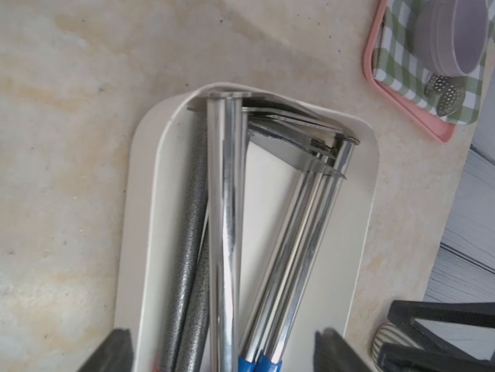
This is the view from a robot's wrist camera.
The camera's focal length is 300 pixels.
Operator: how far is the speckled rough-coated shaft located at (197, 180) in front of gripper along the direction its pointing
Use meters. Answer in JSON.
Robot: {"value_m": 0.16}
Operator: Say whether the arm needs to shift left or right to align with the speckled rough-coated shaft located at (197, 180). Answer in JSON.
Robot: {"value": "left"}
